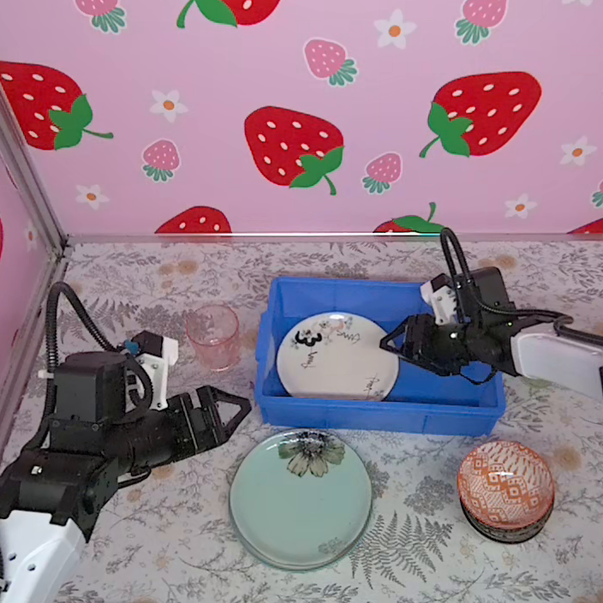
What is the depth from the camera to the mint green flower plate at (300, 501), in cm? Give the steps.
Opposite edges: (226, 501), (374, 501)
True span ≈ 20.9 cm
Span in the image = 374 − 226 = 148 px
Focal length ≈ 630 px
Distance = focal length × true span ÷ span in the image = 630 × 20.9 ÷ 148 = 89.0 cm
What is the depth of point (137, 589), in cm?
83.2
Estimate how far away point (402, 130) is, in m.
1.104
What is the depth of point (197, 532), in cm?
87.9
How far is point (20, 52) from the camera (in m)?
0.974
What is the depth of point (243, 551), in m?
0.850
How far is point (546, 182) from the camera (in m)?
1.185
